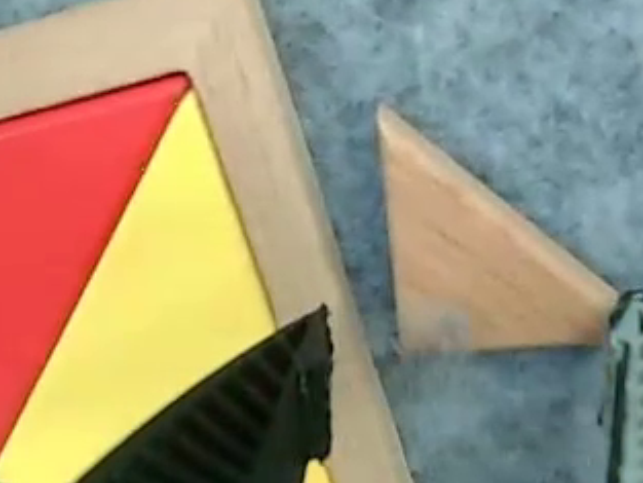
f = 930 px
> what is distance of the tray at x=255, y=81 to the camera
That's 4.6 inches.
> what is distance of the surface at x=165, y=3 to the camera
That's 4.4 inches.
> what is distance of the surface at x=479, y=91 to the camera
That's 4.8 inches.
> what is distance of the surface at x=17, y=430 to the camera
That's 5.5 inches.
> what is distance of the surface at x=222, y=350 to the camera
That's 5.1 inches.
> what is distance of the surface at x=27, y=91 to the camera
That's 4.6 inches.
